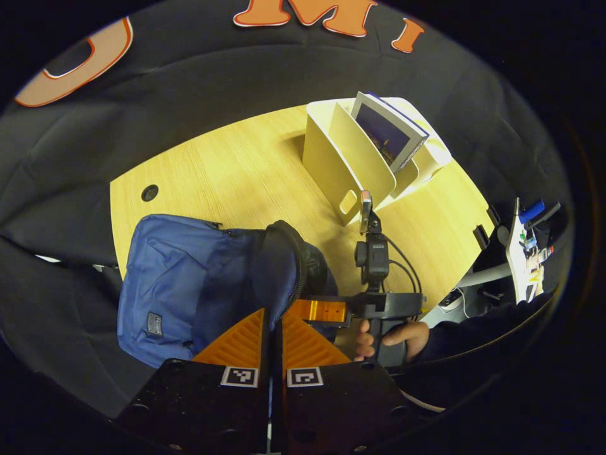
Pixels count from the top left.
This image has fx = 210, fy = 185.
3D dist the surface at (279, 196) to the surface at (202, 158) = 0.220 m.
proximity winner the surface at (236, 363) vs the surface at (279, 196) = The surface at (236, 363).
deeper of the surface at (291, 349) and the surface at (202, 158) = The surface at (202, 158).
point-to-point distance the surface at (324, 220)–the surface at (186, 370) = 0.365 m.
